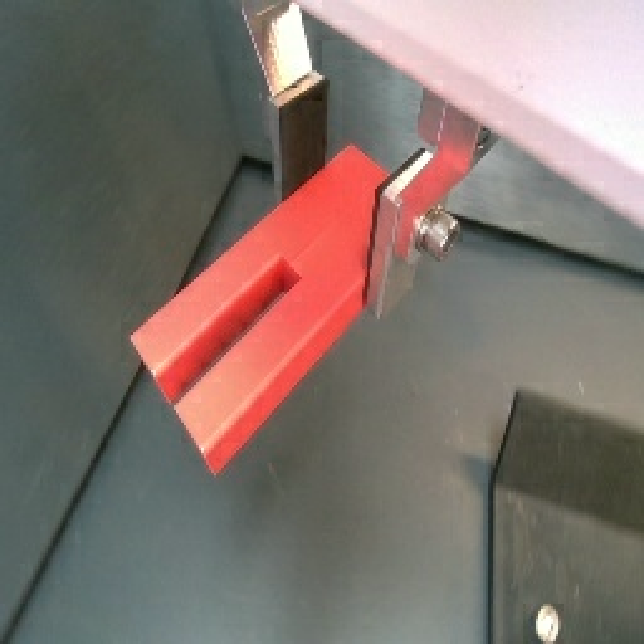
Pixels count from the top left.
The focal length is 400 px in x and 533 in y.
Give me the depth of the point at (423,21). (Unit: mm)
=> 74 millimetres
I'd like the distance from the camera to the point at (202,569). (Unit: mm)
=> 191 millimetres
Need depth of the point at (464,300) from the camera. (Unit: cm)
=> 27.1 centimetres
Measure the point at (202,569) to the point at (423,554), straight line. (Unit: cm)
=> 11.0 centimetres
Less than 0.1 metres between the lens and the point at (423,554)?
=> No
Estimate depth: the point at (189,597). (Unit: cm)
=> 18.5 centimetres
